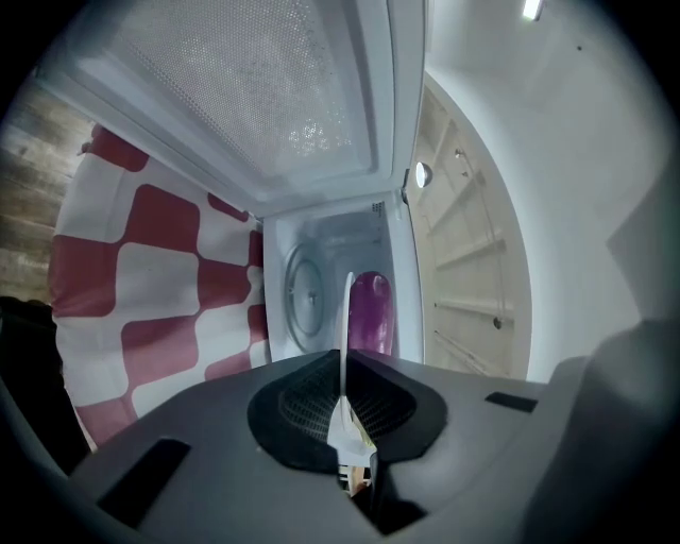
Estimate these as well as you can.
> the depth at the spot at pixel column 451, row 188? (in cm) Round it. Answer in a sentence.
It's roughly 343 cm from the lens.
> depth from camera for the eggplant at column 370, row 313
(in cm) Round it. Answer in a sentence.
That's 14 cm.
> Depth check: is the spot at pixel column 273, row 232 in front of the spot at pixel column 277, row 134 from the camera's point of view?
no
